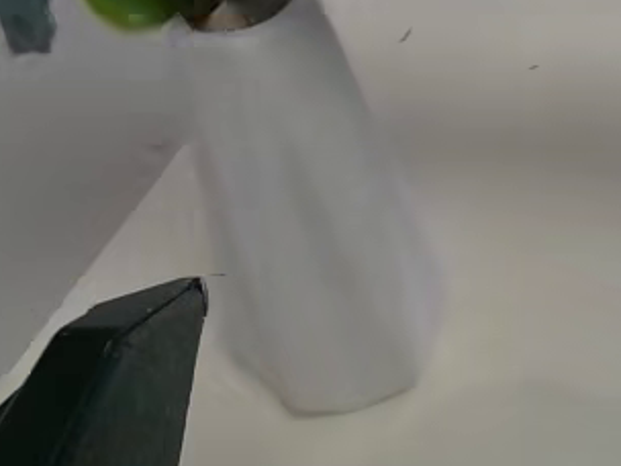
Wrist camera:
Which is nearest the camera out of the spot at <356, 105> and the spot at <172, 285>?
the spot at <172, 285>
Which is nearest the camera out of the spot at <268, 135> and the spot at <86, 464>?
the spot at <86, 464>
Determine the distance from the spot at <86, 464> to the spot at <356, 105>.
17.9 centimetres
At what distance from the camera does the spot at <358, 303> appear?
26.1 centimetres
From the camera's point of view, is the spot at <266, 289> more than 47 centimetres away? (Y/N)
N
camera to the spot at <250, 262> distance pls
25.3 centimetres
